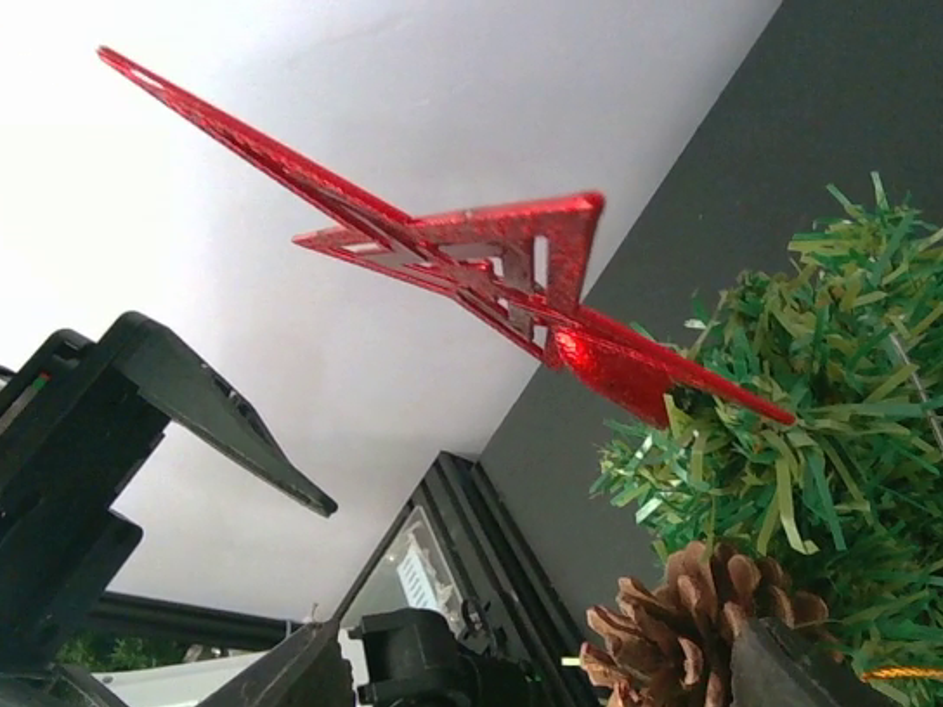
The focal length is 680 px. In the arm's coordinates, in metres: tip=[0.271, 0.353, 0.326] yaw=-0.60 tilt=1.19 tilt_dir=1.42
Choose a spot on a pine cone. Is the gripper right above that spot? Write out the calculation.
Pine cone: pixel (687, 668)
Going straight down, the gripper lands at: (659, 677)
Gap right in the image ≈ 0.006 m
Gap up in the image ≈ 0.000 m
Image right, in the arm's axes = (cos(yaw), sin(yaw)) = (cos(-0.60), sin(-0.60)) = (0.825, -0.565)
Image up, in the arm's axes = (-sin(yaw), cos(yaw)) = (0.565, 0.825)
Move = gap right × image right + gap up × image up = 0.006 × (0.825, -0.565) + 0.000 × (0.565, 0.825) = (0.005, -0.003) m
Target = tip + move = (0.271, 0.353) + (0.005, -0.003) = (0.276, 0.350) m
Length of the move = √(0.005² + (-0.003)²) = 0.006 m
Lined up (within 0.02 m)? 0.006 < 0.02, so yes
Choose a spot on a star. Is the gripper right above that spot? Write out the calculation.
Star: pixel (496, 278)
Going straight down, the gripper lands at: (659, 677)
Gap right in the image ≈ 0.018 m (measured parallel to the ground, though from here the point appears left of the landing spot)
Gap up in the image ≈ 0.043 m
Image right, in the arm's axes = (cos(yaw), sin(yaw)) = (cos(-0.60), sin(-0.60)) = (0.825, -0.565)
Image up, in the arm's axes = (-sin(yaw), cos(yaw)) = (0.565, 0.825)
Move = gap right × image right + gap up × image up = 0.018 × (0.825, -0.565) + 0.043 × (0.565, 0.825) = (0.039, 0.025) m
Target = tip + move = (0.271, 0.353) + (0.039, 0.025) = (0.310, 0.378) m
Length of the move = √(0.039² + 0.025²) = 0.046 m
Lined up (within 0.02 m)? 0.046 ≥ 0.02, so no
